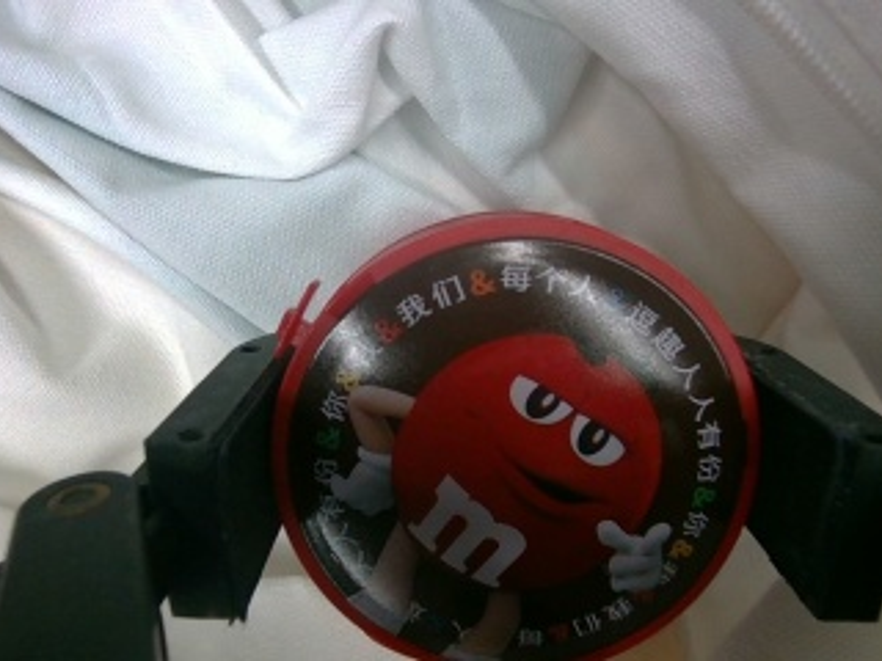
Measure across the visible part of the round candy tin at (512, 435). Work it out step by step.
Actual span ≈ 5.5 cm
Edge pixels: (277, 435), (756, 435)
Span in pixels = 756 - 277 = 479 px
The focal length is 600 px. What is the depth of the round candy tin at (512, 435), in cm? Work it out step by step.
Depth = focal length × actual span / span in pixels = 600 × 5.5 / 479 = 6.9 cm
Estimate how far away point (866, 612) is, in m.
0.065
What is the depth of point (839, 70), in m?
0.082
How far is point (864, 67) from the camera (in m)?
0.079
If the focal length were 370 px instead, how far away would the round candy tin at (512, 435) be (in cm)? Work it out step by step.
Depth = focal length × actual span / span in pixels = 370 × 5.5 / 479 = 4.2 cm
